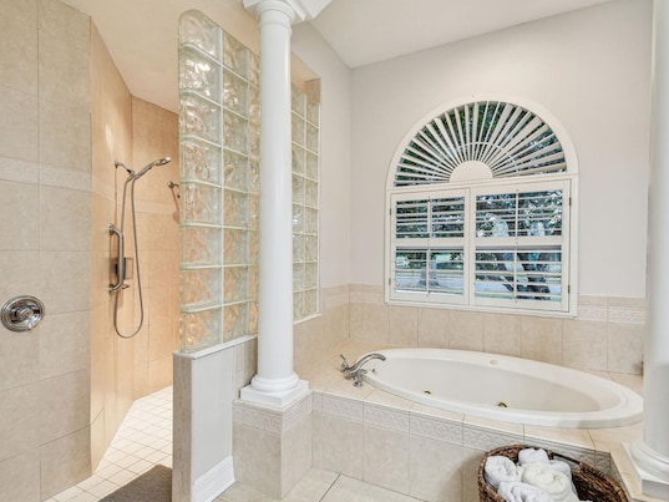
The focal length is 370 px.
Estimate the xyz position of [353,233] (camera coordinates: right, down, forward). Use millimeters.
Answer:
(153, -148, 3089)

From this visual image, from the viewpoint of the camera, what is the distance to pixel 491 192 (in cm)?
259

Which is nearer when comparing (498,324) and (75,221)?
(75,221)

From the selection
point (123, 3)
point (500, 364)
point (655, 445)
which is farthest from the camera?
point (500, 364)

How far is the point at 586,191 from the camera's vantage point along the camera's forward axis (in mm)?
2363

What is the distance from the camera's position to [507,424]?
5.61 ft

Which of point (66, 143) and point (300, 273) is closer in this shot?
point (66, 143)

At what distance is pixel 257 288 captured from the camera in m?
2.02

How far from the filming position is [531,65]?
2502 mm

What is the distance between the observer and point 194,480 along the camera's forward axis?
5.46 ft

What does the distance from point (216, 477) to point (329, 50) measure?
2865 millimetres

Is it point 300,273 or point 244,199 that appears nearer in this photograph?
point 244,199

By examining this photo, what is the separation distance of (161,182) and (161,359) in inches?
60.1

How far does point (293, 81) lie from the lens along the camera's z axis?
2.49 m

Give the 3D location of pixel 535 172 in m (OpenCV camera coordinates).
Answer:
(1.33, -0.52, 2.48)

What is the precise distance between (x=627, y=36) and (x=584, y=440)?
2.33 m

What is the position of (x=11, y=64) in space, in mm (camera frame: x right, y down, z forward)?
(-1460, -845, 1595)

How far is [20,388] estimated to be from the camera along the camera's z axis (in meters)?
1.66

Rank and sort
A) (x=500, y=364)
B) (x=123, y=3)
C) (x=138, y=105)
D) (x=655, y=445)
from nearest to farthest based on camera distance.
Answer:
1. (x=655, y=445)
2. (x=123, y=3)
3. (x=500, y=364)
4. (x=138, y=105)

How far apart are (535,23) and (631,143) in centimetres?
101

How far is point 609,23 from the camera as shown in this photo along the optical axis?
7.58ft

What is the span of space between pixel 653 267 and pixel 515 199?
137cm

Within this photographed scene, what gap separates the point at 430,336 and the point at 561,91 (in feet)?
6.21
